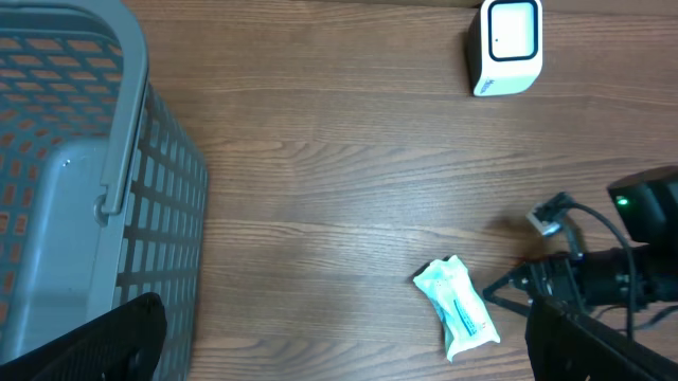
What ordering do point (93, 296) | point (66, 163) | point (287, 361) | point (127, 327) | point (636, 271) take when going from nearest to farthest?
point (127, 327) < point (93, 296) < point (636, 271) < point (287, 361) < point (66, 163)

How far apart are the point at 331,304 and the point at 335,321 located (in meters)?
0.023

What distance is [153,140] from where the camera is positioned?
0.297m

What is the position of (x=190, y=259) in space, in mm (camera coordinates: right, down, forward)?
(-183, 83, 415)

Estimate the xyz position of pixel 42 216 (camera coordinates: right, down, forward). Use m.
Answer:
(-0.417, 0.035, 0.475)

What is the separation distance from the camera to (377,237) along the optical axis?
498 millimetres

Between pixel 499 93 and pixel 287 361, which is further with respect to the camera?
pixel 499 93

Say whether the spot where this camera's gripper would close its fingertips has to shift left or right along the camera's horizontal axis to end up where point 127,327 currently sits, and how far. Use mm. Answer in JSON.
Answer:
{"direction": "left", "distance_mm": 43}

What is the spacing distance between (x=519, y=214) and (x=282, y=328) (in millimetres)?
380

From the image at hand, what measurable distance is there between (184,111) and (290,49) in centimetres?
19.5

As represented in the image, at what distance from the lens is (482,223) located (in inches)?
19.86

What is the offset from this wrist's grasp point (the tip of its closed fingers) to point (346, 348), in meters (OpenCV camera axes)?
(0.008, 0.181, 0.371)

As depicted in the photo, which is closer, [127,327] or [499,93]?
[127,327]

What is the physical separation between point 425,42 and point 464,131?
0.164 meters

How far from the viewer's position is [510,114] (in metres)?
0.540

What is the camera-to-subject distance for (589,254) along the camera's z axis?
1.242 ft

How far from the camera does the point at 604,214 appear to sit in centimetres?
51.0

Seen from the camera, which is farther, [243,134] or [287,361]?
[243,134]

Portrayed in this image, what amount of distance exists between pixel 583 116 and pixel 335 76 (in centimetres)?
40.0

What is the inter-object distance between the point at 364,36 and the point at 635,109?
1.478ft

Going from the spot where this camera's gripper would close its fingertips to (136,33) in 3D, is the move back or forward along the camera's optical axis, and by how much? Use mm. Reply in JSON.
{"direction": "forward", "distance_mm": 150}

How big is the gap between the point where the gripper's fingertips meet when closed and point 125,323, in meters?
0.051

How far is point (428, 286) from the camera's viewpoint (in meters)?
0.468

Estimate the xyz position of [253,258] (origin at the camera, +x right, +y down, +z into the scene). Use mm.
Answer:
(-125, 96, 488)

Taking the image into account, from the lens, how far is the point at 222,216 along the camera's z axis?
19.65 inches

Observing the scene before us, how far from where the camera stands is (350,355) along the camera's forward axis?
46.5 cm

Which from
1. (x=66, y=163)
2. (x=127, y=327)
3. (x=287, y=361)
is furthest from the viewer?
(x=66, y=163)
